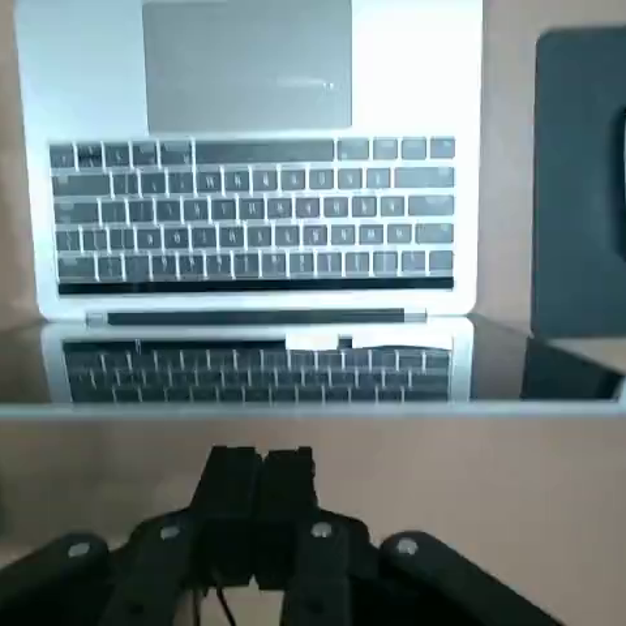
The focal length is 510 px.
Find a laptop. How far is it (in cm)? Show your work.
Position in the image: (258, 157)
Edge pixels: (28, 162), (477, 162)
Span in pixels = 477 - 28 = 449 px
True span ≈ 30.6 cm
Distance = focal length * true span / span in pixels = 510 * 30.6 / 449 = 34.8 cm
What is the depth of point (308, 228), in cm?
34.5
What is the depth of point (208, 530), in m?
0.110
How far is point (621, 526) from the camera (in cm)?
37.3
